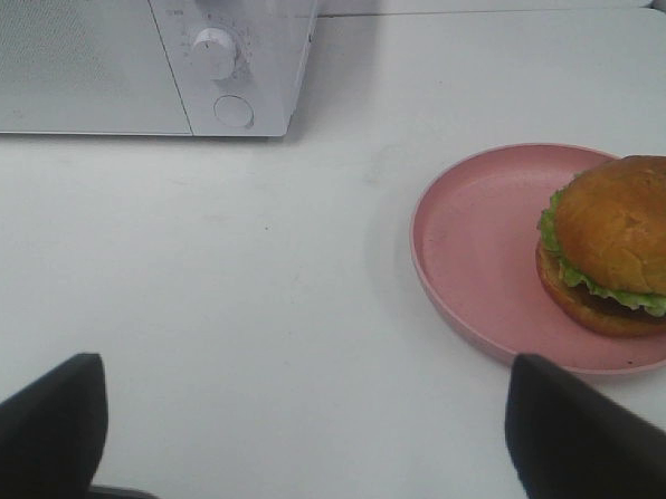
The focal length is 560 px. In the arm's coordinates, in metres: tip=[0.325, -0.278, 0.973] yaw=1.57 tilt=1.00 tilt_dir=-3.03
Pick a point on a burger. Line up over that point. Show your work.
Burger: pixel (610, 247)
Spot straight below the gripper: below the picture
Gap right in the picture ≈ 0.152 m
Gap up in the picture ≈ 0.141 m
Picture right, in the arm's axes = (cos(yaw), sin(yaw)) = (cos(1.57), sin(1.57)) = (0.001, 1.000)
Picture up, in the arm's axes = (-sin(yaw), cos(yaw)) = (-1.000, 0.001)
Move = gap right × picture right + gap up × picture up = 0.152 × (0.001, 1.000) + 0.141 × (-1.000, 0.001) = (-0.141, 0.152) m
New position = tip + move = (0.325, -0.278) + (-0.141, 0.152) = (0.184, -0.126) m
Length of the move = √((-0.141)² + 0.152²) = 0.207 m
Lined up already (within 0.02 m)? 0.207 ≥ 0.02, so no
